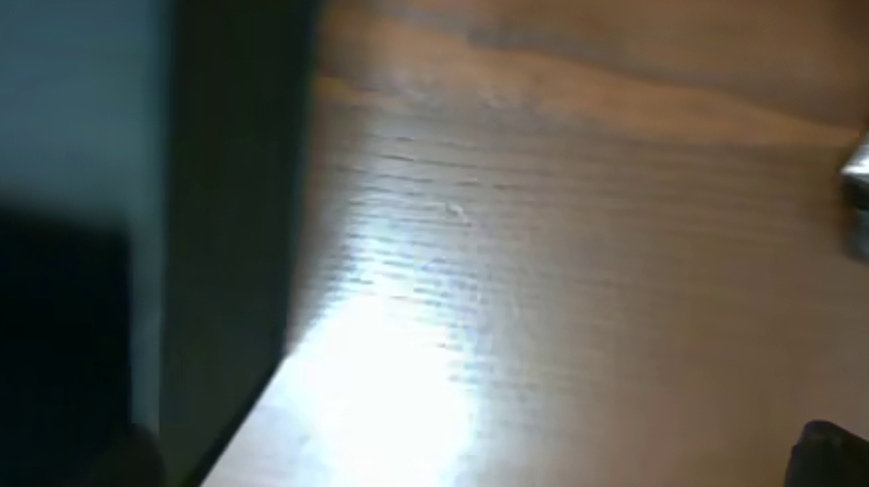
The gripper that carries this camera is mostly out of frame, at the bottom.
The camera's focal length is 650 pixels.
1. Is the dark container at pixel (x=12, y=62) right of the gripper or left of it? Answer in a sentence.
Relative to the gripper, the dark container at pixel (x=12, y=62) is on the left.
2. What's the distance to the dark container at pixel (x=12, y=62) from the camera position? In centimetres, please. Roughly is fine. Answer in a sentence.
The dark container at pixel (x=12, y=62) lies at roughly 19 cm from the camera.
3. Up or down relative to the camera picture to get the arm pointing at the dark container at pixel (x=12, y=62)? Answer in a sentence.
From the wrist cam's viewpoint, getting the tool on the dark container at pixel (x=12, y=62) means going up.
